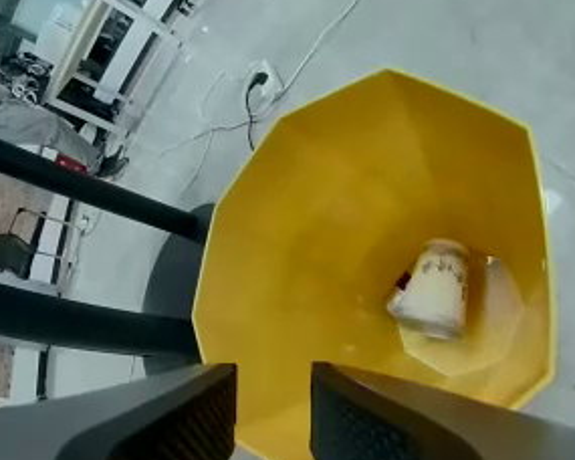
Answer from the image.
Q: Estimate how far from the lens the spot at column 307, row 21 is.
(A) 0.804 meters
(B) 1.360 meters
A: A
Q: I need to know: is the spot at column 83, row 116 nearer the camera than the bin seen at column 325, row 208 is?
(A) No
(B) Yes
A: A
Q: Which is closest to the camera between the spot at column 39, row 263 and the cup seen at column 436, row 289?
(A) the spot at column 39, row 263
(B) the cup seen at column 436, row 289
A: B
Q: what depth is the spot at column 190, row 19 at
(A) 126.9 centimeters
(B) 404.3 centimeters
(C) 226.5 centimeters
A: C
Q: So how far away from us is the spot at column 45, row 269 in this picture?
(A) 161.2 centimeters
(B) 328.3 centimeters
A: B
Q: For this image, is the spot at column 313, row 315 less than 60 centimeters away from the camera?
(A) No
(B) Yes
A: B
